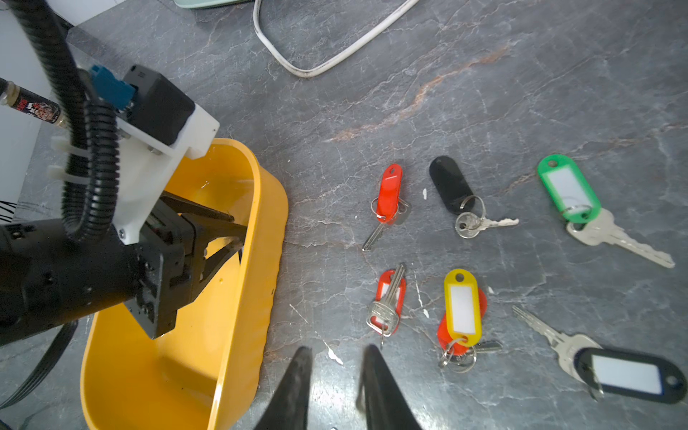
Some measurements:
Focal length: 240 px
[request] How far is the red tag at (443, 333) from the closed-fingertip point along each camera axis (x right, y down, z forward)? Report x, y, z in mm, measured from the fingertips.
[reply] (78, 32, 83)
[request] Assuming camera axes x right, y down, z forward, what's the position vector of the yellow-tagged key with respect to the gripper fingertips, in mm?
[reply] (90, 8, 79)
